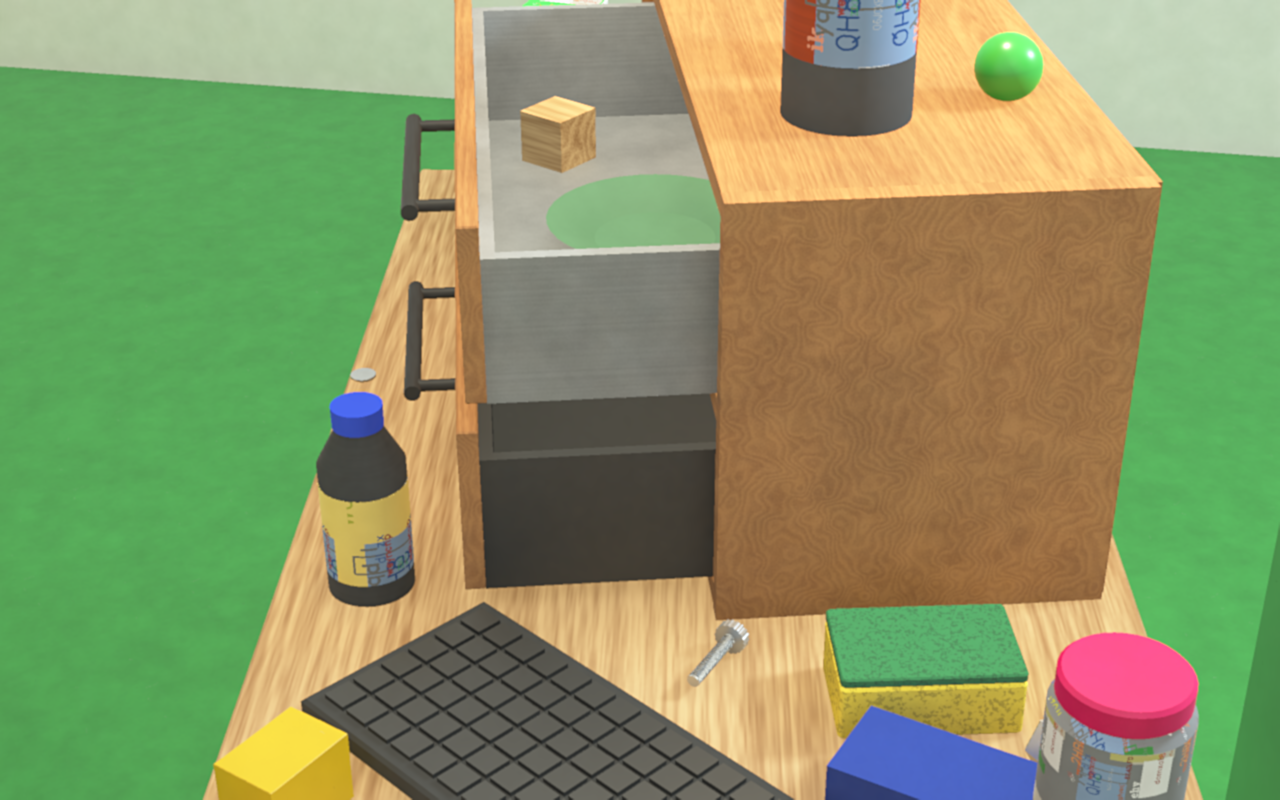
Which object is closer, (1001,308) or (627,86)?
(1001,308)

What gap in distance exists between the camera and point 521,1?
4.23 meters

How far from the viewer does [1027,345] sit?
1.02 meters

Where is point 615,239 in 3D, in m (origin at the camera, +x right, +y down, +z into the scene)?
(-0.016, -0.104, 1.204)

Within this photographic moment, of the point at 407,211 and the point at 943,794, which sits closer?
the point at 943,794

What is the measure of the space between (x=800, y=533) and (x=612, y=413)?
240 millimetres

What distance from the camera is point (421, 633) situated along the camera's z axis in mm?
1079

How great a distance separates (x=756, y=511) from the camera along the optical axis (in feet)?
3.46

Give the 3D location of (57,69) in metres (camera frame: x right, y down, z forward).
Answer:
(-1.425, -0.808, 4.559)

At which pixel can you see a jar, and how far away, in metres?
(1118, 722), 0.802 metres

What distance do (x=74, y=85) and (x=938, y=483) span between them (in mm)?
3819

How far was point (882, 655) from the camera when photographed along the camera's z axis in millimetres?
993

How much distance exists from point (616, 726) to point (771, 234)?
0.890 feet

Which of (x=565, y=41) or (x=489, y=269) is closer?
(x=489, y=269)

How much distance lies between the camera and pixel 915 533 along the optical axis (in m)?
1.07

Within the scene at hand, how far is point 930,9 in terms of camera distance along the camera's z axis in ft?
4.07

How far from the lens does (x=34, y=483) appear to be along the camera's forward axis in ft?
9.50

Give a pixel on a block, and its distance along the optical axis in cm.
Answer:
[288,762], 91.7 cm

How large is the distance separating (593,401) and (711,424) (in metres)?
0.09
